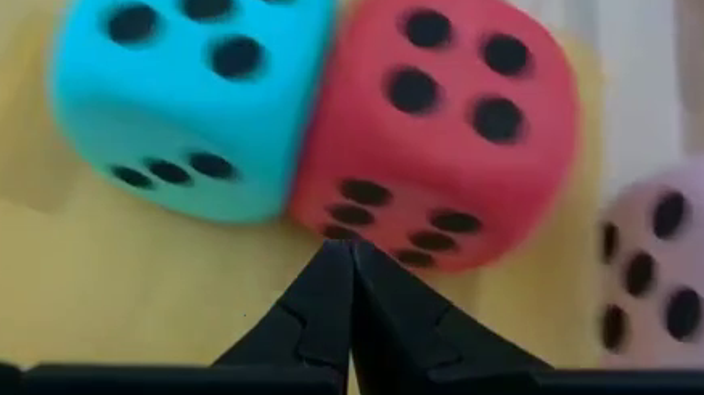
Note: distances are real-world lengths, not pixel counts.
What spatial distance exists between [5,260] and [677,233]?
23.6 cm

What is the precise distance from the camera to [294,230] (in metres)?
0.216

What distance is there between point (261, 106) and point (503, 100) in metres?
0.072

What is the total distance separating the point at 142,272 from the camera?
0.197 meters

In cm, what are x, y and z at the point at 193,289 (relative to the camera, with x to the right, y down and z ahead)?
(-6.1, 3.6, 19.8)

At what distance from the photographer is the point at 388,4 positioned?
165mm

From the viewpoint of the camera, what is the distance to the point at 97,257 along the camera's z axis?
0.195 m

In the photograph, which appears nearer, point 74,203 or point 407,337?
point 407,337

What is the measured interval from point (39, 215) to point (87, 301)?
0.134 feet

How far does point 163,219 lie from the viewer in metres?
0.206

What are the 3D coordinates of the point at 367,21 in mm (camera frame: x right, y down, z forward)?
(5, -55, 161)

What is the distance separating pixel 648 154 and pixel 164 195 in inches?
8.98

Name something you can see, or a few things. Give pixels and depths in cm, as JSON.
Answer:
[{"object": "cyan die", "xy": [193, 71], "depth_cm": 14.4}]

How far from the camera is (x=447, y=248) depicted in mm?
182

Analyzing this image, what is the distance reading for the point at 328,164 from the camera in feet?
0.510

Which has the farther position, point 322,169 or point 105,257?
point 105,257

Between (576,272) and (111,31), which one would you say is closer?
(111,31)

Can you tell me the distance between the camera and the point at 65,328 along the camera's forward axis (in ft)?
0.601
